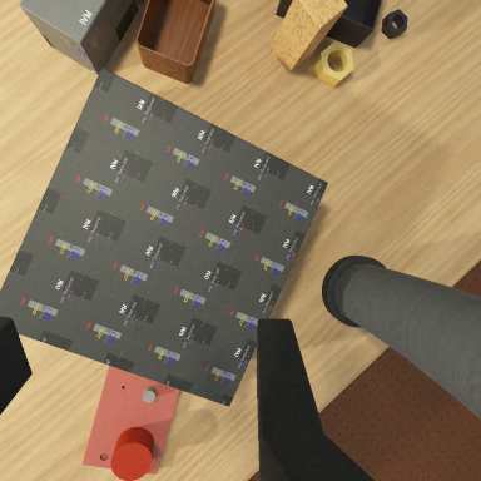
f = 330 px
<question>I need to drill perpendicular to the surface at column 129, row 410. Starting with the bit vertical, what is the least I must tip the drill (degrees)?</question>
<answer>around 0 deg</answer>
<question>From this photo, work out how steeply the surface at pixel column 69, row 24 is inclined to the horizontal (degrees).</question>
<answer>around 0 deg</answer>
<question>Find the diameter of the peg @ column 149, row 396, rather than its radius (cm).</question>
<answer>around 1.4 centimeters</answer>
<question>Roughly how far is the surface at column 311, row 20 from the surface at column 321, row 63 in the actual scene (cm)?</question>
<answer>around 8.3 centimeters</answer>
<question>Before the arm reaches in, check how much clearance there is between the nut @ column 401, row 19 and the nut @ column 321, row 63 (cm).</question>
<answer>around 6.2 centimeters</answer>
